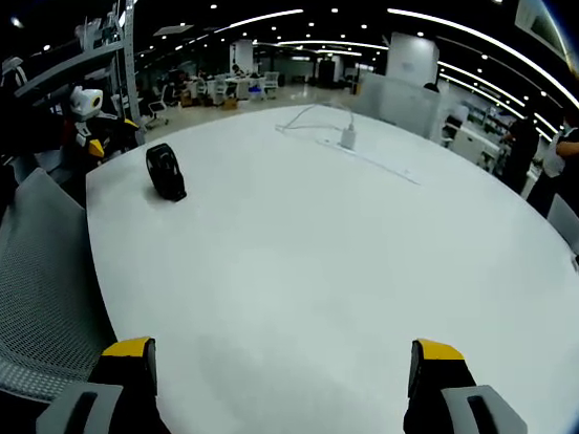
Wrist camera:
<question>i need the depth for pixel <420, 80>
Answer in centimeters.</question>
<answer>355.2 cm</answer>
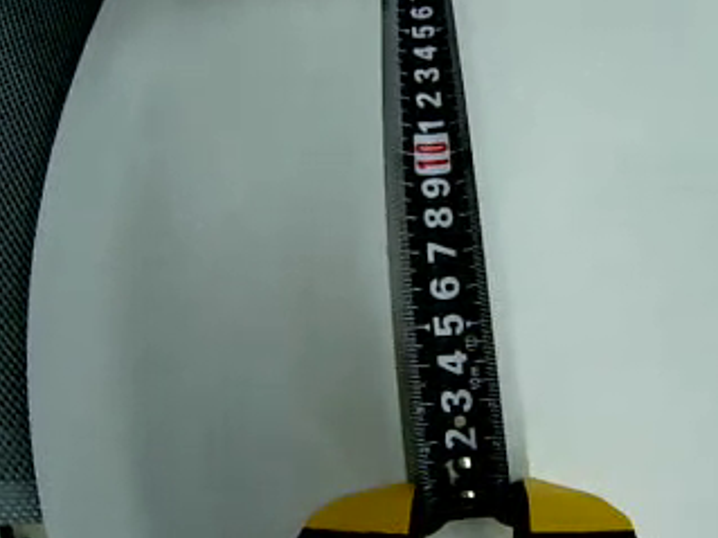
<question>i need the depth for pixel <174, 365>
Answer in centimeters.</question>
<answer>15.0 cm</answer>
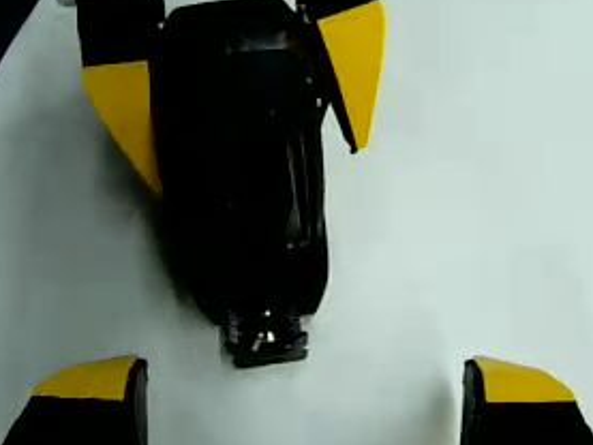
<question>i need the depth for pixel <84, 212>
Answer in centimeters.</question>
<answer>18.4 cm</answer>
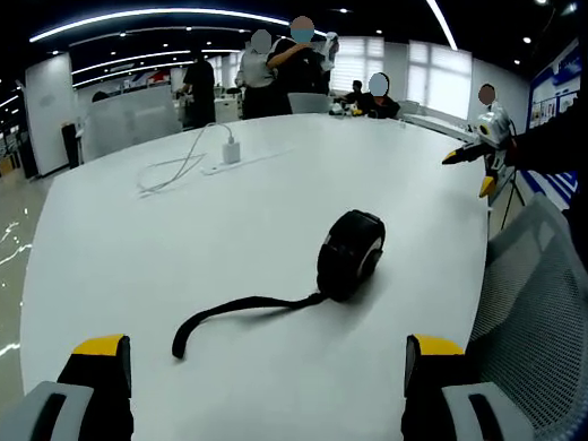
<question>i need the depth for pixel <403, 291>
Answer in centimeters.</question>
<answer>27.0 cm</answer>
